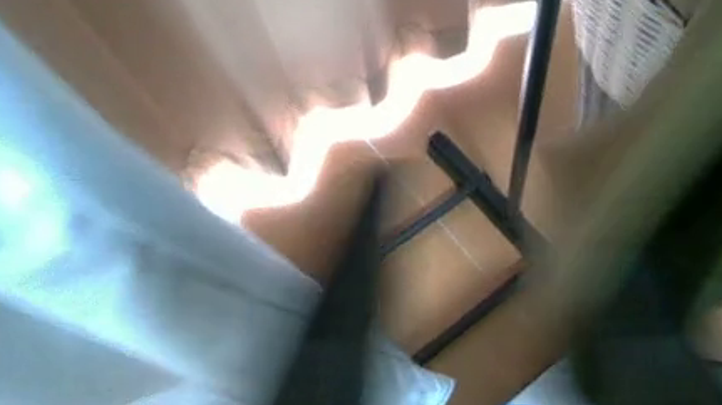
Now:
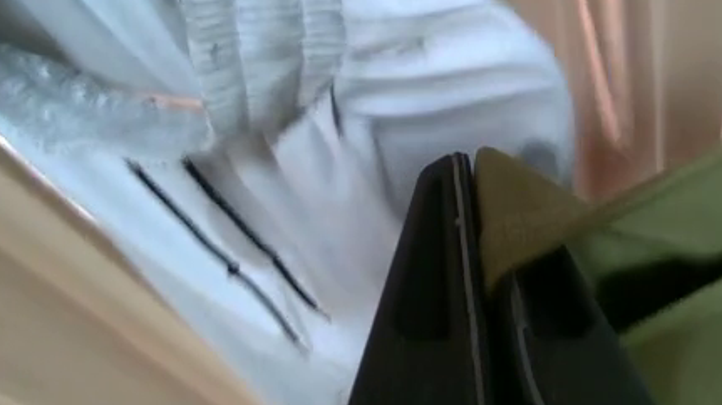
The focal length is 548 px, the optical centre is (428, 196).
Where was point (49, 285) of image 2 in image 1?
out of view
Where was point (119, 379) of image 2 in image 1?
out of view
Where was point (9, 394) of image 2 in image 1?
out of view
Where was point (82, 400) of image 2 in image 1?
out of view
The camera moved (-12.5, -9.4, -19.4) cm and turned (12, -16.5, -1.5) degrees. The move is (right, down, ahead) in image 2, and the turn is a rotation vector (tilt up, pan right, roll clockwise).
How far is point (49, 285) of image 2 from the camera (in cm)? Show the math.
Match in image 1: out of view, so can't triangulate
Depth ≈ 55.5 cm
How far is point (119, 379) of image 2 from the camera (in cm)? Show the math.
Match in image 1: out of view, so can't triangulate
Depth ≈ 68.9 cm
